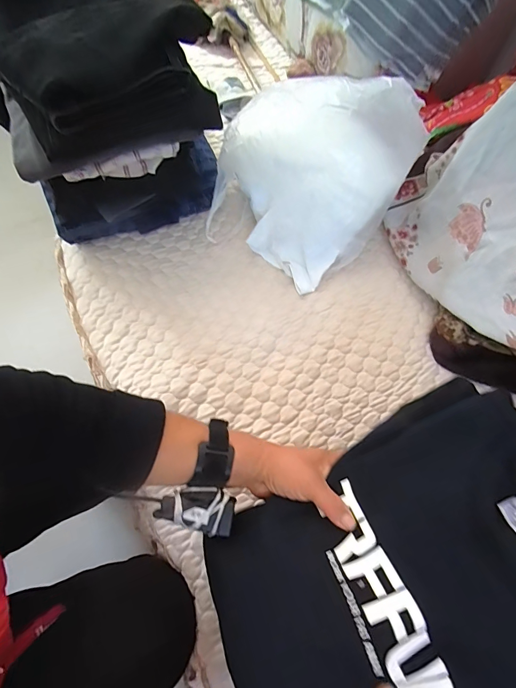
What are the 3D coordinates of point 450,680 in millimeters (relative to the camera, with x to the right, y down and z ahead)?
(143, 250, 269)

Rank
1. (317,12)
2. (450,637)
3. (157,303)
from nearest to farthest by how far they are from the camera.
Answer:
(450,637) → (157,303) → (317,12)

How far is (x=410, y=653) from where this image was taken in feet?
0.890

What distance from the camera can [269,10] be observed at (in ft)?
2.621

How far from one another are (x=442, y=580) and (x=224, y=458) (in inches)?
8.03

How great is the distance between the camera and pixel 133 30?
0.397 meters

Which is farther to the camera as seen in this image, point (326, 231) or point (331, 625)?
point (326, 231)

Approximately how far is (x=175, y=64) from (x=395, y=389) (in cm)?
50.4

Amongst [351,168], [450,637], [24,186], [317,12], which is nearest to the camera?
[450,637]

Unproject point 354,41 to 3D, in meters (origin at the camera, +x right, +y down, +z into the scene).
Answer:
(0.170, -0.535, 0.643)

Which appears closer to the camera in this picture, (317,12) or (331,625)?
(331,625)

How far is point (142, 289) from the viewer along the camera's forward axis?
1.914ft

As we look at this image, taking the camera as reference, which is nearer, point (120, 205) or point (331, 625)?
point (331, 625)

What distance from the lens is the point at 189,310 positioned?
572 mm

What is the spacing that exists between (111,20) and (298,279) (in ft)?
1.265

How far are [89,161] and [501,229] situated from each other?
0.541 m

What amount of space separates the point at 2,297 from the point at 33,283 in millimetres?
161

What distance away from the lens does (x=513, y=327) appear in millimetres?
473

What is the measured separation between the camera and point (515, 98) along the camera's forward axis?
0.440 meters

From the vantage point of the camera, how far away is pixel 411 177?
0.636 meters

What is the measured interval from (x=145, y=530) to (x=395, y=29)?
0.892 m

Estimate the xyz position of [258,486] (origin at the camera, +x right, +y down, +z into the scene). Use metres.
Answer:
(0.000, 0.142, 0.360)

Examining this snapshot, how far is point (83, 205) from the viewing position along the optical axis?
20.91 inches
